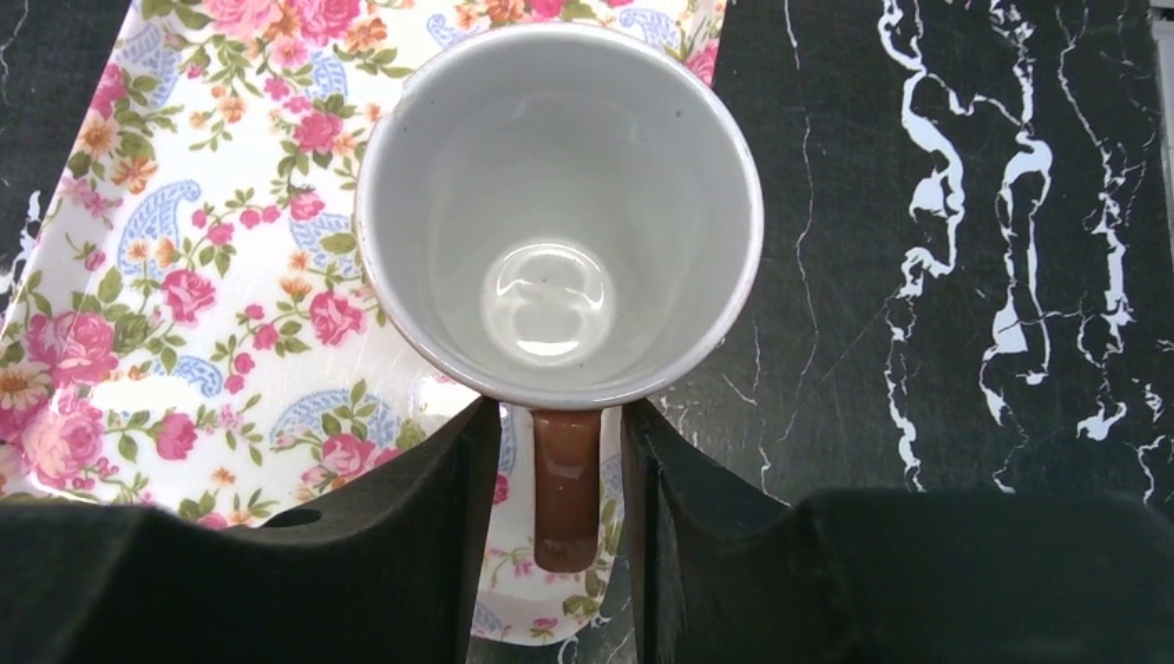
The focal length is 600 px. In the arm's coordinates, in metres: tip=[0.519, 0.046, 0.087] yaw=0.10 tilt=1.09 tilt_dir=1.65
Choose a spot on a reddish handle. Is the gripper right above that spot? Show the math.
Reddish handle: at (564, 429)
Where the gripper would land: (556, 409)
Offset right in the picture ≈ 0.001 m
Offset up in the picture ≈ -0.006 m
Picture right, in the arm's axes = (cos(yaw), sin(yaw)) = (cos(0.10), sin(0.10)) = (0.995, 0.100)
Picture up, in the arm's axes = (-sin(yaw), cos(yaw)) = (-0.100, 0.995)
Move = offset right * picture right + offset up * picture up = 0.001 * (0.995, 0.100) + (-0.006) * (-0.100, 0.995) = (0.002, -0.006) m
Goal = tip + move = (0.519, 0.046) + (0.002, -0.006) = (0.521, 0.040) m
Length of the move = sqrt(0.002^2 + (-0.006)^2) = 0.006 m
Lined up (within 0.02 m)? 0.006 < 0.02, so yes
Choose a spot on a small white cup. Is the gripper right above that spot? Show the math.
Small white cup: at (560, 197)
Where the gripper would land: (556, 409)
Offset right in the picture ≈ 0.000 m
Offset up in the picture ≈ 0.047 m
Picture right, in the arm's axes = (cos(yaw), sin(yaw)) = (cos(0.10), sin(0.10)) = (0.995, 0.100)
Picture up, in the arm's axes = (-sin(yaw), cos(yaw)) = (-0.100, 0.995)
Move = offset right * picture right + offset up * picture up = 0.000 * (0.995, 0.100) + 0.047 * (-0.100, 0.995) = (-0.005, 0.047) m
Goal = tip + move = (0.519, 0.046) + (-0.005, 0.047) = (0.514, 0.093) m
Length of the move = sqrt((-0.005)^2 + 0.047^2) = 0.047 m
Lined up (within 0.02 m)? 0.047 >= 0.02, so no
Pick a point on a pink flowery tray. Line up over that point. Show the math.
Pink flowery tray: at (218, 383)
Where the gripper would land: (556, 409)
Offset right in the picture ≈ -0.119 m
Offset up in the picture ≈ 0.015 m
Picture right, in the arm's axes = (cos(yaw), sin(yaw)) = (cos(0.10), sin(0.10)) = (0.995, 0.100)
Picture up, in the arm's axes = (-sin(yaw), cos(yaw)) = (-0.100, 0.995)
Move = offset right * picture right + offset up * picture up = -0.119 * (0.995, 0.100) + 0.015 * (-0.100, 0.995) = (-0.120, 0.003) m
Goal = tip + move = (0.519, 0.046) + (-0.120, 0.003) = (0.399, 0.049) m
Length of the move = sqrt((-0.120)^2 + 0.003^2) = 0.120 m
Lined up before the move (within 0.02 m)? 0.120 >= 0.02, so no
